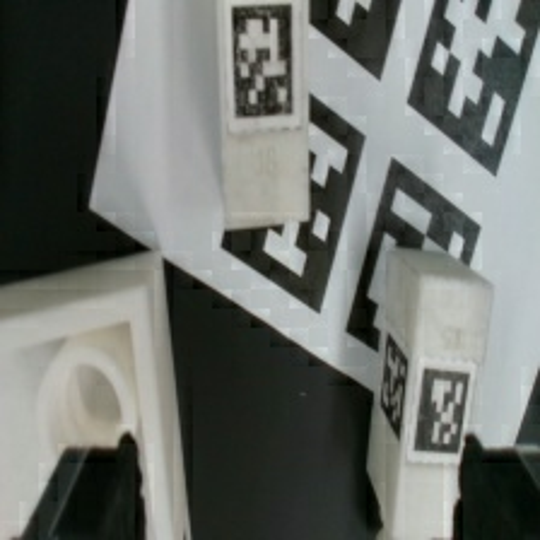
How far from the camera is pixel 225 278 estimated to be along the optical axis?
163 mm

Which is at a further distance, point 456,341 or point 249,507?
point 249,507

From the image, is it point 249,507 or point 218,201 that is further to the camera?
point 249,507

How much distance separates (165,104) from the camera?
0.151 metres

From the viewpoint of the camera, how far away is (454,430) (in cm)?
15.3

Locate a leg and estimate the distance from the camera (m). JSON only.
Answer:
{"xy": [430, 350], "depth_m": 0.147}

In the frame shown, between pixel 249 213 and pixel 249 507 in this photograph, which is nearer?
pixel 249 213

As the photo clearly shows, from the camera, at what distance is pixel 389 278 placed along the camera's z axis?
0.550 ft

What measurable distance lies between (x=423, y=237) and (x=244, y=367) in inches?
3.41

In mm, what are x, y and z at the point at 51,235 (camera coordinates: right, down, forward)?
(-89, -7, 153)

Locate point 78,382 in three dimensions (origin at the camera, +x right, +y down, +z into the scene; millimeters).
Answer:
(-77, 26, 151)

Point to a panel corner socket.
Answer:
(85,367)

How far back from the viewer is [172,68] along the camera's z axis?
150 mm

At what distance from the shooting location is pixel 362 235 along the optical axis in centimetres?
16.8

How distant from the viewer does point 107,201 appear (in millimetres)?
153

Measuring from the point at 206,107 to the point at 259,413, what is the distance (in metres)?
0.079

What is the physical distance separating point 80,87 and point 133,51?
0.072 feet

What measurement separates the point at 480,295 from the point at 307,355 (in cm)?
7.1

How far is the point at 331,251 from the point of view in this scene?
0.167 metres
